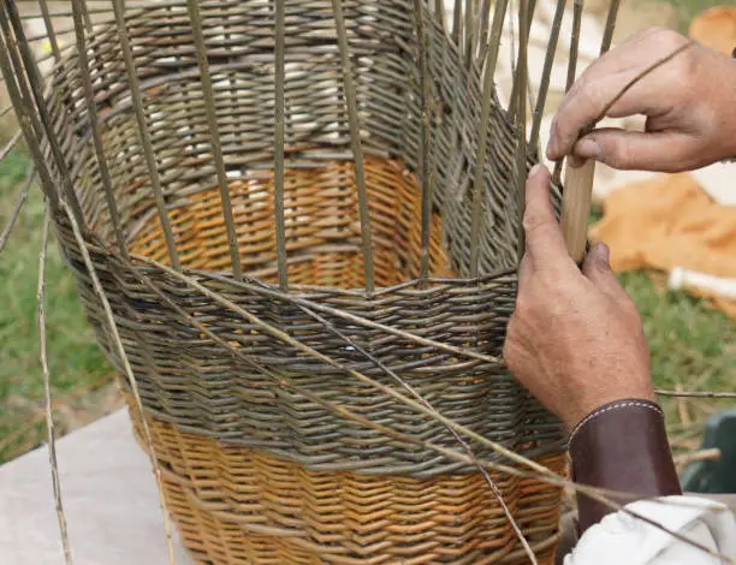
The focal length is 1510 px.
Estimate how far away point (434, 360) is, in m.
1.207
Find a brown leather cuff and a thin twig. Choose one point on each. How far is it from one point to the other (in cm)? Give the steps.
Brown leather cuff: pixel (622, 455), depth ≈ 115.7 cm
Thin twig: pixel (634, 83), depth ≈ 114.9 cm
Offset across the image ≈ 28.3 cm
Depth offset = 115.7 − 114.9 = 0.8 cm
Straight-line distance = √(offset across the image² + depth offset²) = √(28.3² + 0.8²) = 28.3 cm
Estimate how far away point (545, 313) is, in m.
1.166
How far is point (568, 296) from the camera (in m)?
1.170
